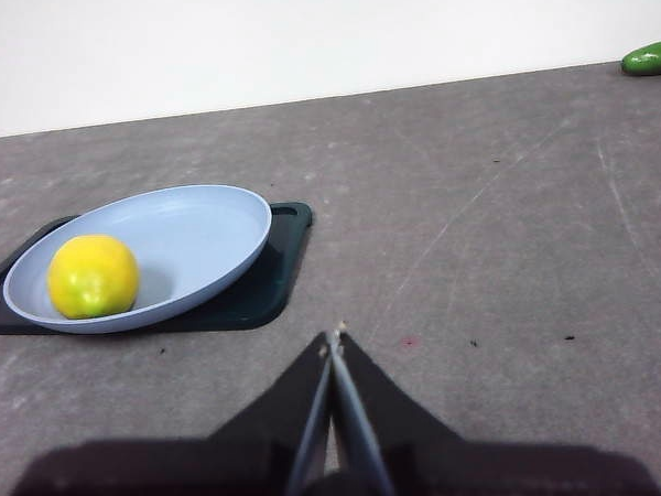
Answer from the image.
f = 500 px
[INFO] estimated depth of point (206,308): 0.35 m
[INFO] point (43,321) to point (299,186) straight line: 0.27 m
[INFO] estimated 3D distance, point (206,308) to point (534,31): 0.60 m
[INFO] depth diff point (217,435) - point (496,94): -0.57 m
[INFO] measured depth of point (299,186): 0.51 m
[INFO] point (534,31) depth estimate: 0.68 m
